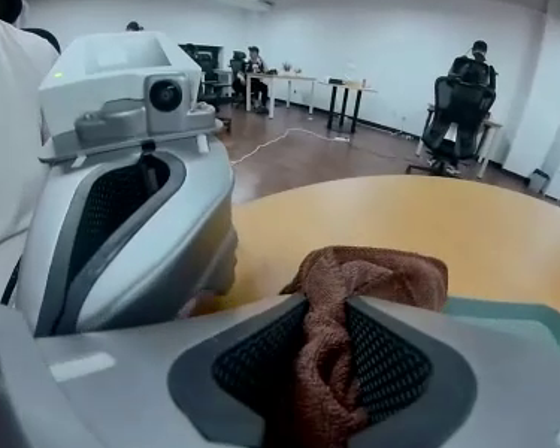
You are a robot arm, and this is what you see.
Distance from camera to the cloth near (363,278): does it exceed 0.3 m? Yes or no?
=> no
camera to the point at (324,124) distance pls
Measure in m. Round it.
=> approximately 3.7 m
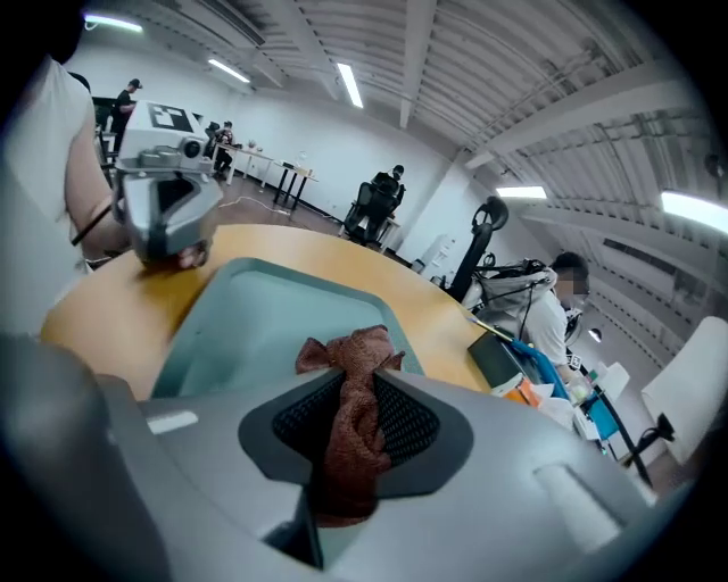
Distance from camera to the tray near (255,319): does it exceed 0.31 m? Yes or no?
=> no
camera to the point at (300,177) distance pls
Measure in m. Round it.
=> approximately 3.5 m
